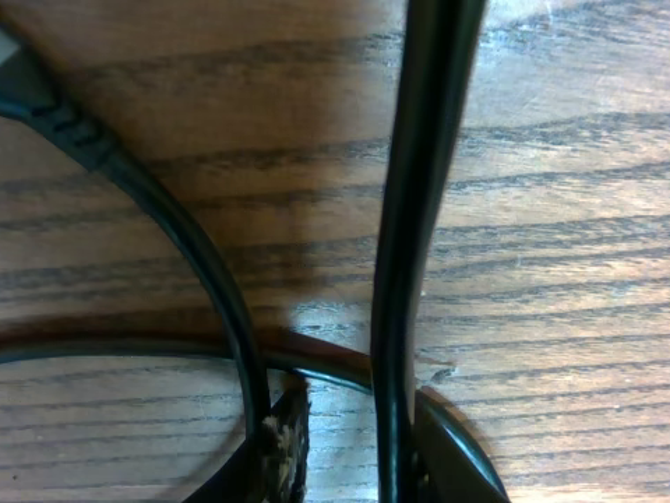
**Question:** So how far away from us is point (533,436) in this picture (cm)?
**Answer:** 10.6 centimetres

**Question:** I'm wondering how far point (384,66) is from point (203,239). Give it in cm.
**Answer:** 4.1 centimetres

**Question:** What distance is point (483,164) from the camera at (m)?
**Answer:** 0.077 metres

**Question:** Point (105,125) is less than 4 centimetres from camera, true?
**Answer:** No

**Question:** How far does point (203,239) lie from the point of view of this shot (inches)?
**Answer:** 3.1 inches

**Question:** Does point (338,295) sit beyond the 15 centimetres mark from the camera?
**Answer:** No

